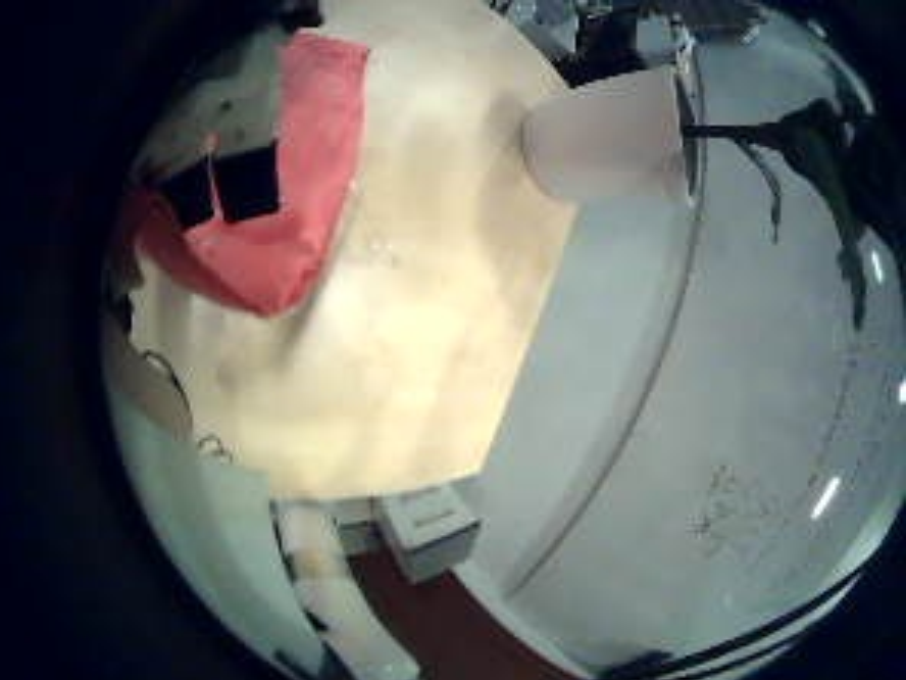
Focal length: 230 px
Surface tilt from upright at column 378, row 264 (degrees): 90
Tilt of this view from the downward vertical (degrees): 35
